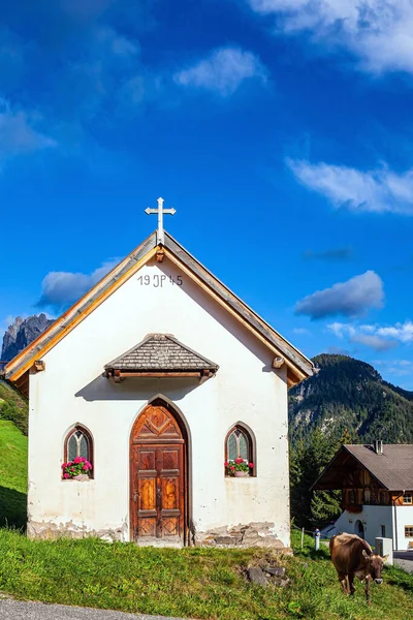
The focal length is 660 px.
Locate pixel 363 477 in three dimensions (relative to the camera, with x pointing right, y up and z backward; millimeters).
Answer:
(11120, -11850, -46656)

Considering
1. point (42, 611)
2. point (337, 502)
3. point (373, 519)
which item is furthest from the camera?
point (337, 502)

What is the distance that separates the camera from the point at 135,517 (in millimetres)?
14906

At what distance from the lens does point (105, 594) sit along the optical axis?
10.3 meters

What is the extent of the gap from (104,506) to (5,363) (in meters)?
4.12

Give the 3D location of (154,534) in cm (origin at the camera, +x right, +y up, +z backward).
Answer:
(-118, -508, -1495)

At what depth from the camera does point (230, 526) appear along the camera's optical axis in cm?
1494

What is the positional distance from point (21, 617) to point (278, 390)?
8330mm

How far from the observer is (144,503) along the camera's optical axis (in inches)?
592

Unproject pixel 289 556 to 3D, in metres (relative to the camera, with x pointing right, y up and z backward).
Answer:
(1.82, -5.38, -14.43)

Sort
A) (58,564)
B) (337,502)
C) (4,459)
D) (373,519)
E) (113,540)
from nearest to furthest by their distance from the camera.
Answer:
(58,564), (113,540), (4,459), (373,519), (337,502)

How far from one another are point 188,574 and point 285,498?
354 centimetres

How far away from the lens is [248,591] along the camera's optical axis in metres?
12.0

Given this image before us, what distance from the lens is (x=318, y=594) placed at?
1193 cm

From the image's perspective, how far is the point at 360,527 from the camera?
155 ft

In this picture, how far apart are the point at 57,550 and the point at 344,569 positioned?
555 cm

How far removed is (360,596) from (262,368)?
208 inches

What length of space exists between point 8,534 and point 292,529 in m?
30.6

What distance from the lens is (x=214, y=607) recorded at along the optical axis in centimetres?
1062

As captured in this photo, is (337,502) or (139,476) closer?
(139,476)

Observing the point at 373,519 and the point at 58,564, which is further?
the point at 373,519

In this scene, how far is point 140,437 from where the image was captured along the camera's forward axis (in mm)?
15250

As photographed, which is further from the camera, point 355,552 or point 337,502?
point 337,502
